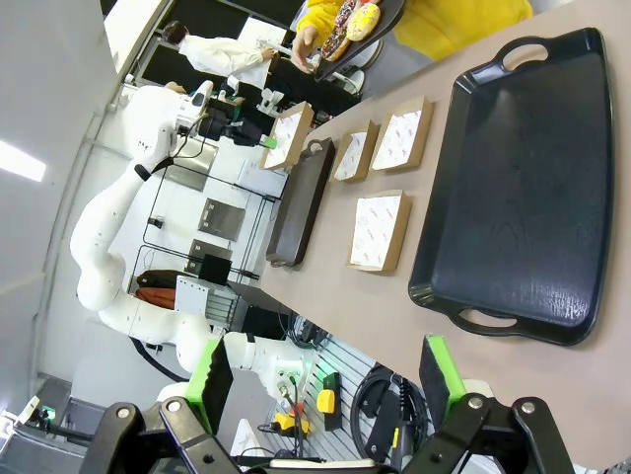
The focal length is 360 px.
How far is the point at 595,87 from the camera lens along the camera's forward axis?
30.9 centimetres

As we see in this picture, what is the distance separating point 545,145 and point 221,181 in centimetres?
408.8

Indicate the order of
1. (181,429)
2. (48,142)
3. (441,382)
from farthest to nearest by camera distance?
1. (48,142)
2. (441,382)
3. (181,429)

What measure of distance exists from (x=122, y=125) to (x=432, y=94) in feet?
13.160

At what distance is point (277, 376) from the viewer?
1.033m

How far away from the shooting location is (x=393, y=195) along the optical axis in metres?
0.627

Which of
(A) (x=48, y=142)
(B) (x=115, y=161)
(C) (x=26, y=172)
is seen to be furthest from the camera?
(B) (x=115, y=161)

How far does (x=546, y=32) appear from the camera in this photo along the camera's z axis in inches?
15.43

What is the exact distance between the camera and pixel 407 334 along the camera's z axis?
51.7 cm

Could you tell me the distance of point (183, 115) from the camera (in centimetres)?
69.9

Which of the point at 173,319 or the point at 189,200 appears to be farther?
the point at 189,200

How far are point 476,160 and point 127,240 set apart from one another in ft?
13.182

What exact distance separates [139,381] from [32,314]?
1.539 metres

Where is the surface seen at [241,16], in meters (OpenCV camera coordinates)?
(-0.940, -2.845, 3.750)

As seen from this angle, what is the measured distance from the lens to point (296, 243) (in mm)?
1028

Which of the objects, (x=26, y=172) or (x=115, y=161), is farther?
(x=115, y=161)

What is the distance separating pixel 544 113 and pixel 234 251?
409.4 cm

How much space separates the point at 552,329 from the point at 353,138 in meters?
0.681

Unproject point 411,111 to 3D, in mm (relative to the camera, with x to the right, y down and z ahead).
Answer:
(188, -267, 661)

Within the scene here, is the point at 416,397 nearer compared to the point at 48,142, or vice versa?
the point at 416,397

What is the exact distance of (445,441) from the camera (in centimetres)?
7.5

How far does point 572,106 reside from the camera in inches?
13.34

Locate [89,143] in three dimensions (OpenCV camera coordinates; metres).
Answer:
(-2.532, -1.133, 3.314)
